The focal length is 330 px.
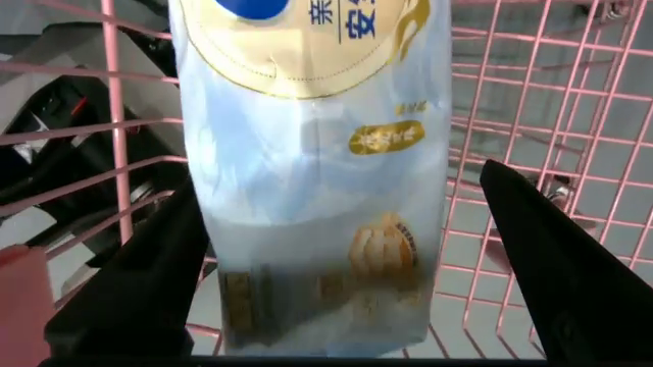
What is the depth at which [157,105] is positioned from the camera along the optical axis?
60.7 cm

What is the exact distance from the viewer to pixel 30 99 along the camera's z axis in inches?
25.03

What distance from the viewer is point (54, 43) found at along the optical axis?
588 millimetres

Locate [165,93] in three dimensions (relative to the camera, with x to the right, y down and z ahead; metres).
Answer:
(-0.283, -0.167, 0.600)

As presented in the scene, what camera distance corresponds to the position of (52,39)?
58.6 cm

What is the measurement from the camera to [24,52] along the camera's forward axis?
0.601 meters

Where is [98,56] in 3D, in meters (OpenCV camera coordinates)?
(-0.390, -0.225, 0.578)

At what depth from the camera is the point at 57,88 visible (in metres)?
0.631

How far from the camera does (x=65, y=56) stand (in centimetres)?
59.0

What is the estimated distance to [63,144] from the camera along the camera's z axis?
651 millimetres

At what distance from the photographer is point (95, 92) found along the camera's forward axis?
2.018 feet
